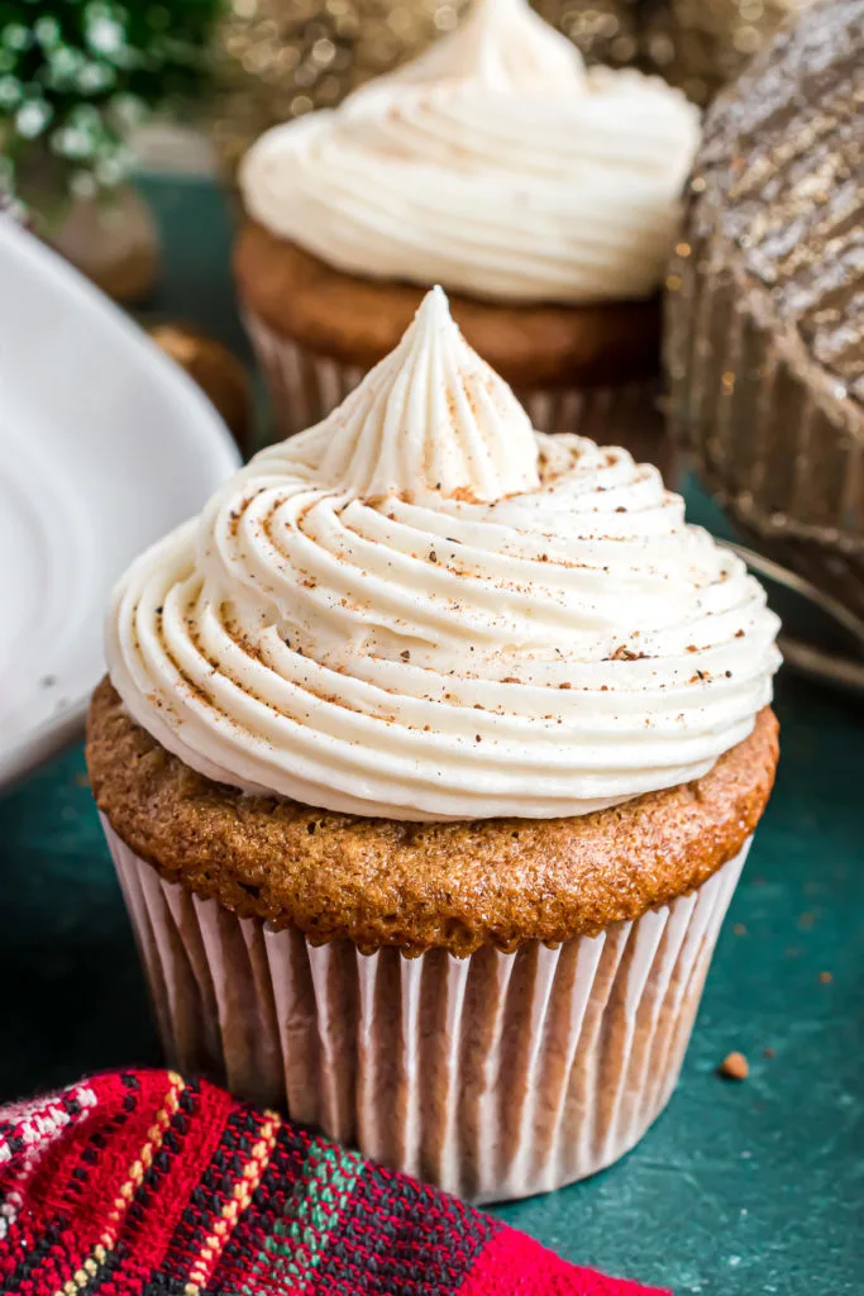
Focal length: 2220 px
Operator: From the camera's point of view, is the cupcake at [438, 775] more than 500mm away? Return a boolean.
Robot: false
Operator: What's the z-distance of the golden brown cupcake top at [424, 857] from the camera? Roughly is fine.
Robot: 220mm
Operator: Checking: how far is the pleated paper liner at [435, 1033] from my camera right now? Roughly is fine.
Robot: 232mm
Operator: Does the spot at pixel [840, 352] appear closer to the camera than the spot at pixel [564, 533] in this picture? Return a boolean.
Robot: false
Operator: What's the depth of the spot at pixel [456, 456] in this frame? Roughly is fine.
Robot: 239mm
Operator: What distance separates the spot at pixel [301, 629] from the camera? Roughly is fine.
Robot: 228mm
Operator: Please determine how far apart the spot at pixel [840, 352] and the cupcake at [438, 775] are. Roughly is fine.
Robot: 105mm
